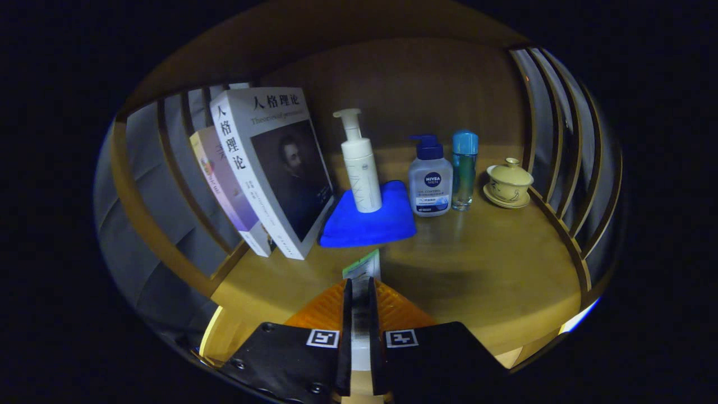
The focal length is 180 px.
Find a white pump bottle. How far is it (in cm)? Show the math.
Pixel: (360, 165)
Edge pixels: (344, 164), (374, 157)
Size in the image = √((374 - 344)² + (164 - 157)²) = 31 px
Real size ≈ 4.3 cm
Depth = focal length · real size / size in the image = 180 · 4.3 / 31 = 25.0 cm
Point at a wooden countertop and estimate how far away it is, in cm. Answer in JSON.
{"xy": [488, 264], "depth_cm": 17.6}
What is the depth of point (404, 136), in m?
0.304
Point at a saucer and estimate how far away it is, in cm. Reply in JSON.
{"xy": [516, 205], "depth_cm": 22.8}
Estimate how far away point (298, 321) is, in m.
0.074
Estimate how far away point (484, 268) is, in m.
0.173
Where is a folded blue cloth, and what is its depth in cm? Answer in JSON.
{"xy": [367, 221], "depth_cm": 26.1}
